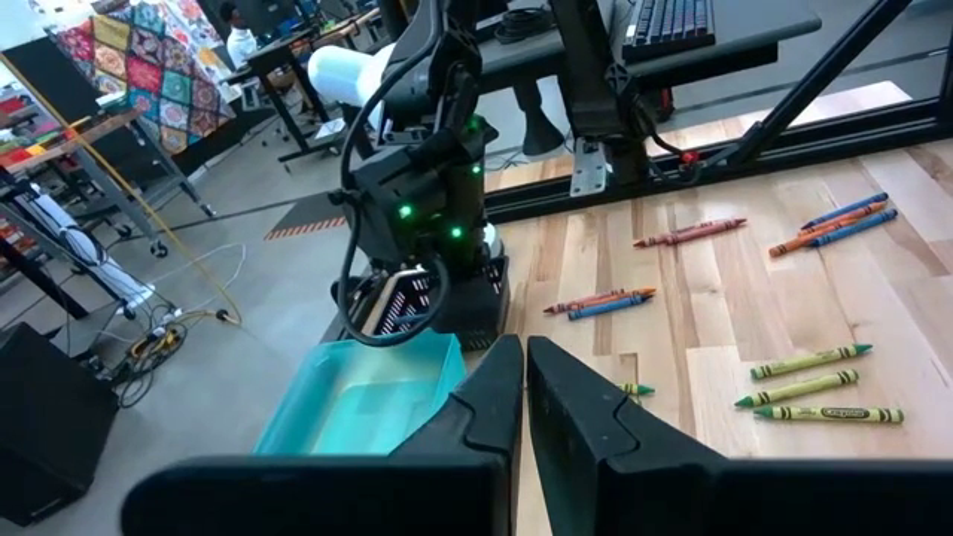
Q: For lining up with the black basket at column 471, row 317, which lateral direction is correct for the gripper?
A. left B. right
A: A
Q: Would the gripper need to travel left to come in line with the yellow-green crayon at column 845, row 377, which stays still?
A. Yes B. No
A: B
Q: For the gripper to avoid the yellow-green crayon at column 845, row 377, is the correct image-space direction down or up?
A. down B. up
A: B
